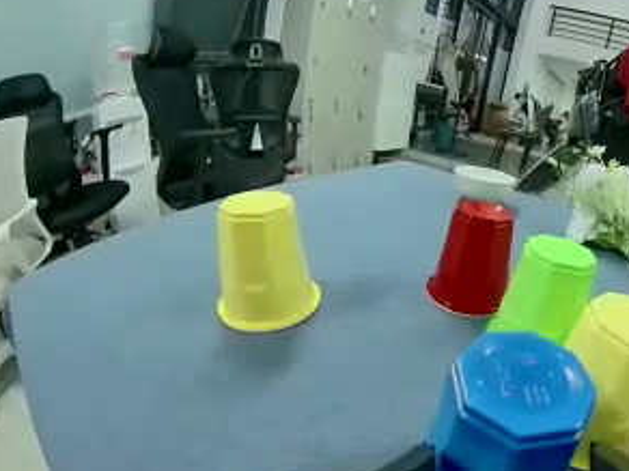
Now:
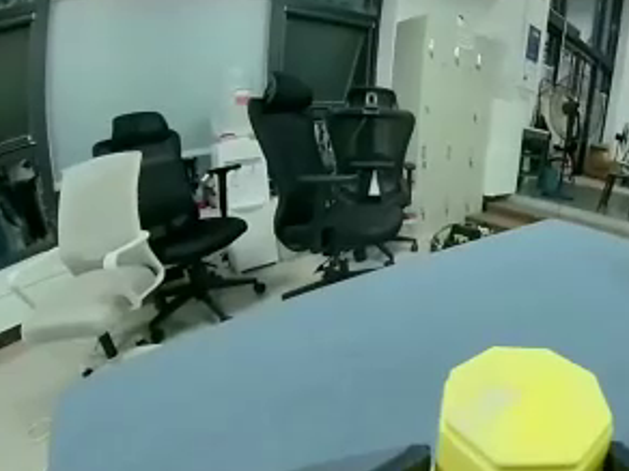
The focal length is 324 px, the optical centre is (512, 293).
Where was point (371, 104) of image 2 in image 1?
[256, 56]
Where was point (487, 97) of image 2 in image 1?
[380, 50]
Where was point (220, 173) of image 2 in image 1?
[102, 134]
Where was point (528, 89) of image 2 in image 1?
[426, 43]
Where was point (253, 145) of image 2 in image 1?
[135, 103]
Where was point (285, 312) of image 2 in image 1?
[169, 222]
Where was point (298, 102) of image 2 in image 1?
[182, 56]
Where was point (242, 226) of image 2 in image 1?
[124, 189]
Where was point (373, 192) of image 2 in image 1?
[256, 146]
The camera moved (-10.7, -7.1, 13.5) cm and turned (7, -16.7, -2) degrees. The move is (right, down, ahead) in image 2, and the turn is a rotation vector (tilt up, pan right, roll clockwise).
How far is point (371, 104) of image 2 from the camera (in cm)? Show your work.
Same point in image 1: (256, 56)
Lens distortion: too large to triangulate
Depth ≈ 162.5 cm
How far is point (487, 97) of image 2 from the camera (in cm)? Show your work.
Same point in image 1: (380, 50)
Lens distortion: too large to triangulate
Depth ≈ 293.5 cm
